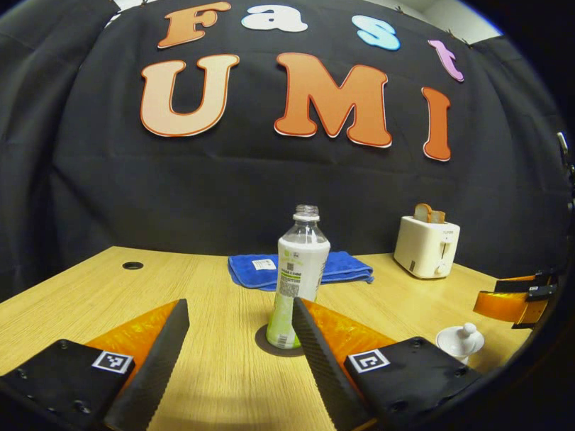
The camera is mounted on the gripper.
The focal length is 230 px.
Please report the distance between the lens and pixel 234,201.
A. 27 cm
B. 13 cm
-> A
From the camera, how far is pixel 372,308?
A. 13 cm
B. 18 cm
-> B
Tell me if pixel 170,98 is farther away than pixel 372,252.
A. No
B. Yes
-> A
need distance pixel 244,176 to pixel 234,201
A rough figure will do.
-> 4 cm
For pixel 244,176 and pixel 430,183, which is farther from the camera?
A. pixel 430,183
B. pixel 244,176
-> A
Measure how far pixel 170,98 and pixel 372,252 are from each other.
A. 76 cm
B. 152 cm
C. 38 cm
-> C
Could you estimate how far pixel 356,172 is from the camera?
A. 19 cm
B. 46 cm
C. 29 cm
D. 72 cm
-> C
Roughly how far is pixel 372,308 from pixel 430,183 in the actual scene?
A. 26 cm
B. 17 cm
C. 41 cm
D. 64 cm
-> A
